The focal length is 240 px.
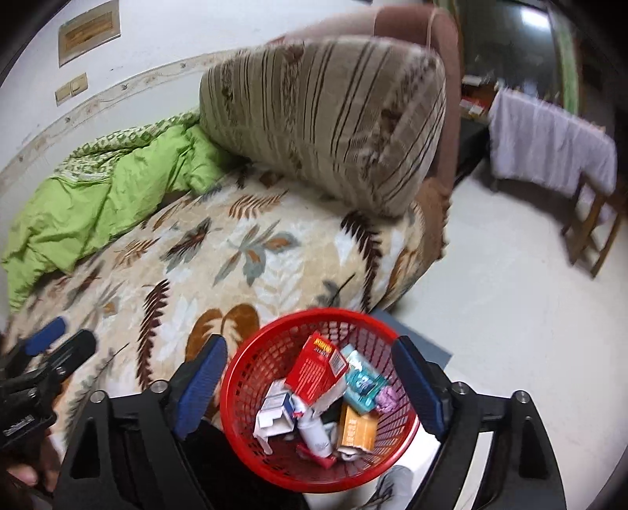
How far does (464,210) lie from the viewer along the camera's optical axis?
1161mm

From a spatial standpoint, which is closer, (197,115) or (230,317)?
(230,317)

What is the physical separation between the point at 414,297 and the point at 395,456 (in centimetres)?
72.1

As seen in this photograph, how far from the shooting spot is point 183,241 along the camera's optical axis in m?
0.48

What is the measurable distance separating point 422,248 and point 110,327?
2.161 feet

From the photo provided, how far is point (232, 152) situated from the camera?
29.34 inches

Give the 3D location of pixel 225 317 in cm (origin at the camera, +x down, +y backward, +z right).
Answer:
(6.4, -31.2, -11.5)

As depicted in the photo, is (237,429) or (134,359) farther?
(134,359)

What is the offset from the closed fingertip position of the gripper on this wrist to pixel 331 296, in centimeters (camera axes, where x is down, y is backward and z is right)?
(0.1, -21.4, 3.1)

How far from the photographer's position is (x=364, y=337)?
0.28m

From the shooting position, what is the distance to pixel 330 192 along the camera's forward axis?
501mm

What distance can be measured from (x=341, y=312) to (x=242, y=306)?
5.41 inches

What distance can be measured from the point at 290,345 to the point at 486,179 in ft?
6.49

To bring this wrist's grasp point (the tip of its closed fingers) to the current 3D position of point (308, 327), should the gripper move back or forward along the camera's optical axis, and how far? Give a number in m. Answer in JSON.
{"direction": "forward", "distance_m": 0.166}

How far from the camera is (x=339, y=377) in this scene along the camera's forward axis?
213 mm

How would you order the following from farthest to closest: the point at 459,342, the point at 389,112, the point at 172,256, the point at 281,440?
the point at 459,342 → the point at 172,256 → the point at 389,112 → the point at 281,440

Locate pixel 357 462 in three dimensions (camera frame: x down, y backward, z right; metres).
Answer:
(0.222, -0.209, 0.056)

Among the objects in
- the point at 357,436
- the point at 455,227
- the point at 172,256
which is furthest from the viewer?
the point at 455,227

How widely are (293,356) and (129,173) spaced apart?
799mm

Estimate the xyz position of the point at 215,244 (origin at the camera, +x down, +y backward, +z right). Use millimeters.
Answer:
(-51, -448, -186)

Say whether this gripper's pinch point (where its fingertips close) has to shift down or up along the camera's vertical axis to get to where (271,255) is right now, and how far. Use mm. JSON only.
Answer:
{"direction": "up", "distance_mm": 61}

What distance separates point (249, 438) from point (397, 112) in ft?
1.49

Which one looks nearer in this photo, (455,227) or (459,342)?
(459,342)

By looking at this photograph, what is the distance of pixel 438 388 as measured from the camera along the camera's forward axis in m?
0.07

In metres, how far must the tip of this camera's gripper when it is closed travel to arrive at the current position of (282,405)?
0.16

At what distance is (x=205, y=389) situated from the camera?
84 mm

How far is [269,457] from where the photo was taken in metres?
0.20
